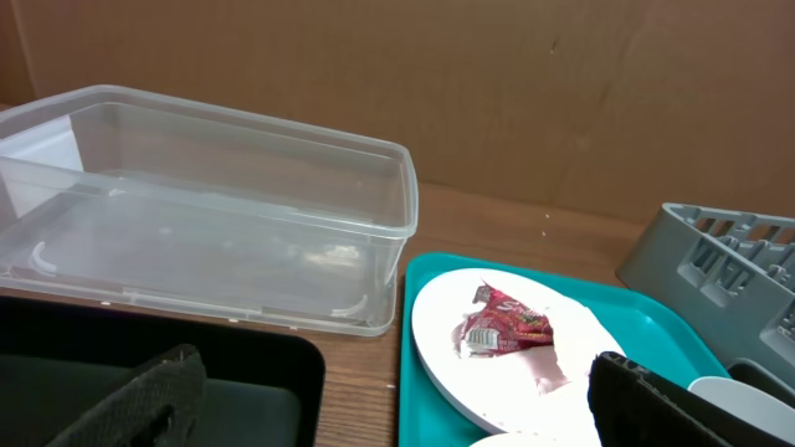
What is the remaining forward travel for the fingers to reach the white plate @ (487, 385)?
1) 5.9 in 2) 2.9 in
1
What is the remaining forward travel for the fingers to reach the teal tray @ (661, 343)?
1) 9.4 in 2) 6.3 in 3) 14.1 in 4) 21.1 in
1
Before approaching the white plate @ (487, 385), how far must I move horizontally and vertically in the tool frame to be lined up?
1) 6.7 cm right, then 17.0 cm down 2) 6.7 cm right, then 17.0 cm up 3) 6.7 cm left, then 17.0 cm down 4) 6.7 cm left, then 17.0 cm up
1
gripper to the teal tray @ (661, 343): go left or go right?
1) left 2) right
2
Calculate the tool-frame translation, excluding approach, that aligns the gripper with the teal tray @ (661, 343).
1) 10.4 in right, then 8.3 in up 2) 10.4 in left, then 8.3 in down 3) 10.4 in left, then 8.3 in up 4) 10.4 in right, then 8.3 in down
4
